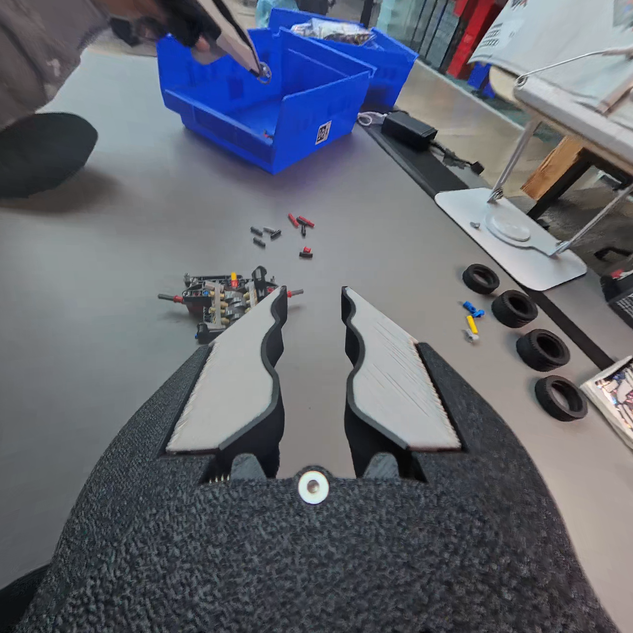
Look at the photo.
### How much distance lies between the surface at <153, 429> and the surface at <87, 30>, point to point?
roughly 46.0cm

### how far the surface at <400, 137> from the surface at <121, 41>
I'd say 298.2cm.

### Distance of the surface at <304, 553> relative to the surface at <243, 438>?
~2.8cm

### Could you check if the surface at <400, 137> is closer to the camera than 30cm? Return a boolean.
false

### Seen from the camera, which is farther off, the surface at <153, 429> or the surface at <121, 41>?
the surface at <121, 41>

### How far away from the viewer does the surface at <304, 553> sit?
Roughly 4.3cm from the viewpoint.

